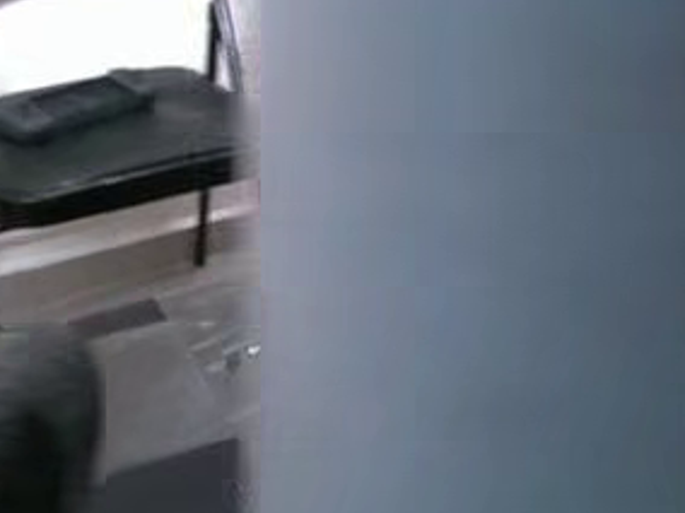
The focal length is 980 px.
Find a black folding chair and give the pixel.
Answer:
(83,32)

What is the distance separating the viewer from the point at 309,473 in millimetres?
54

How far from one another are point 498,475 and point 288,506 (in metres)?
0.012

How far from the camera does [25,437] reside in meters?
0.076

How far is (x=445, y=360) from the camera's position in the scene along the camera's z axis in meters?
0.054

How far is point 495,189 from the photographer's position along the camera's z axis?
4.7 cm

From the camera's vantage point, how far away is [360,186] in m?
0.049

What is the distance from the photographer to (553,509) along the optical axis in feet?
0.183

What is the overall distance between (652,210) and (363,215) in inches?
0.59

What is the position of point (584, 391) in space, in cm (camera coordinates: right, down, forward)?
(1.3, 0.7, 5.4)

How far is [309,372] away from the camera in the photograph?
0.053 m

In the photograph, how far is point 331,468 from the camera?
55mm

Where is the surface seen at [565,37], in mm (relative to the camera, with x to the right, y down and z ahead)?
(10, -10, 45)

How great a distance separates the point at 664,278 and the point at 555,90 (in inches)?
0.49
